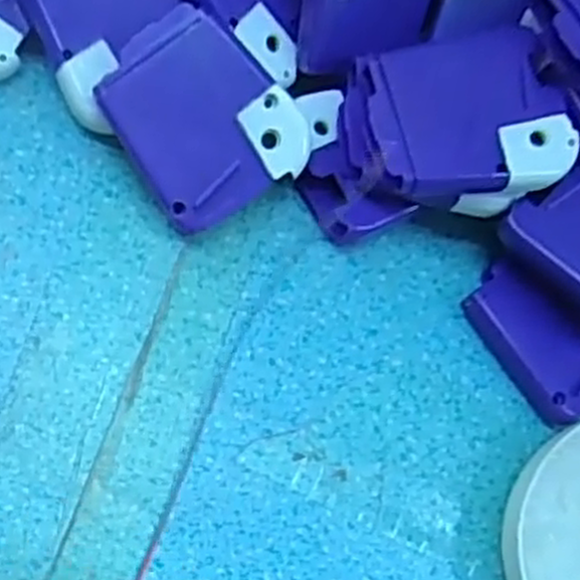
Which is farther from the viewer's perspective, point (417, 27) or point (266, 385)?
point (417, 27)

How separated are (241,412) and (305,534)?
0.046 meters

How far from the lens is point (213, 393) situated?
26.3 centimetres

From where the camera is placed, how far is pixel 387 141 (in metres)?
0.268

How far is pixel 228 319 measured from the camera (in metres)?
0.273

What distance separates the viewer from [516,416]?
0.293m

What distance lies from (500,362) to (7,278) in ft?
0.572

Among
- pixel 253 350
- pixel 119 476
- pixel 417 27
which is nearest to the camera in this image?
pixel 119 476

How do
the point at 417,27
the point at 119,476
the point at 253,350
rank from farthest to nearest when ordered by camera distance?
the point at 417,27
the point at 253,350
the point at 119,476

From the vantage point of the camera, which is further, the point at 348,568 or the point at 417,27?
the point at 417,27

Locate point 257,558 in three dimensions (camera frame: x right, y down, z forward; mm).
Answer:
(-10, 89, 251)

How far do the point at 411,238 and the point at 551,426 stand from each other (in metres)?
0.083

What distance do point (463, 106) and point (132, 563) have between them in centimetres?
18.0

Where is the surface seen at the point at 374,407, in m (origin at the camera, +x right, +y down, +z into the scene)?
(0.029, 0.042, 0.278)

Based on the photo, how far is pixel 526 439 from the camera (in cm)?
29.1

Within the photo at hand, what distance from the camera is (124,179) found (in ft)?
0.905

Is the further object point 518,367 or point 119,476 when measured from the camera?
point 518,367

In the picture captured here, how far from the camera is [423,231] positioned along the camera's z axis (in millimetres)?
302

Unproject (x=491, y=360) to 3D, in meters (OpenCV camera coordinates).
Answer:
(0.070, 0.027, 0.296)

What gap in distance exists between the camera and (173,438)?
0.255 m

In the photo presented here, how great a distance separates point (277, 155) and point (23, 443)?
4.92 inches

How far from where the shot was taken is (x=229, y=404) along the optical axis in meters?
0.264
